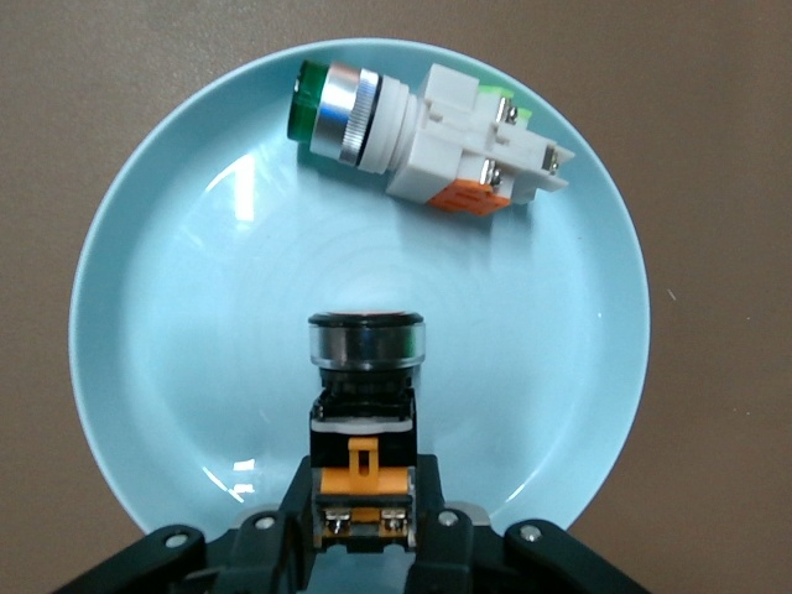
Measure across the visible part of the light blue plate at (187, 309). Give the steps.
Physical span ≈ 18.2 cm
Edge pixels: (73, 292), (646, 282)
Span in pixels = sqrt((646 - 73)^2 + (292 - 282)^2) = 573 px
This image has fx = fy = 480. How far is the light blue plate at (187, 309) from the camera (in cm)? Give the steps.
Depth = focal length * physical span / span in pixels = 480 * 18.2 / 573 = 15.2 cm
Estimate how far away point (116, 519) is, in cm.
15.4
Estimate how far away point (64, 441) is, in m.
0.150
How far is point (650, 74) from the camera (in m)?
0.188
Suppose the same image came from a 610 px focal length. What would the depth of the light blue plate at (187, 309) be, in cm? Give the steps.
Depth = focal length * physical span / span in pixels = 610 * 18.2 / 573 = 19.4 cm
